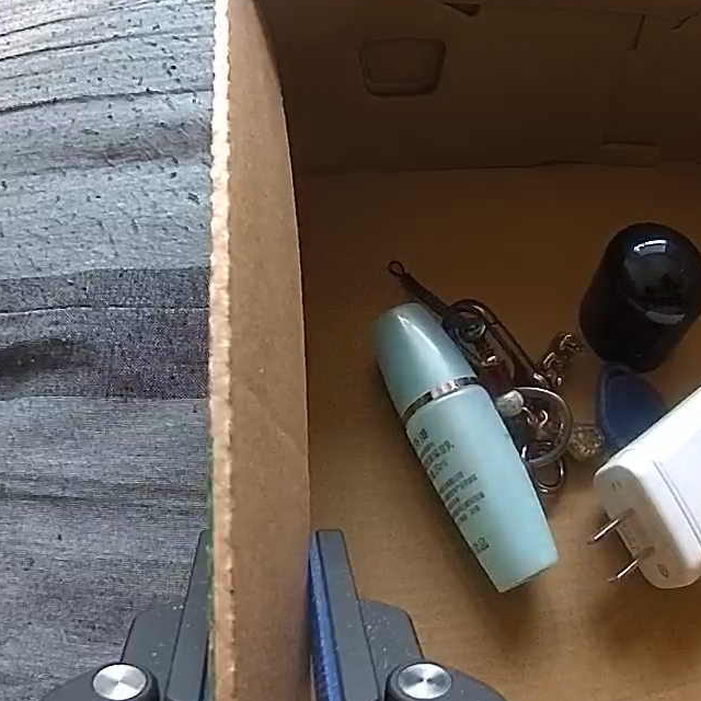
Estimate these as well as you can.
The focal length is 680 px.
- breadth of the pale teal tube: 25 mm
- the pale teal tube @ (x=455, y=429) ↔ the small white plug adapter @ (x=692, y=483) distance: 70 mm
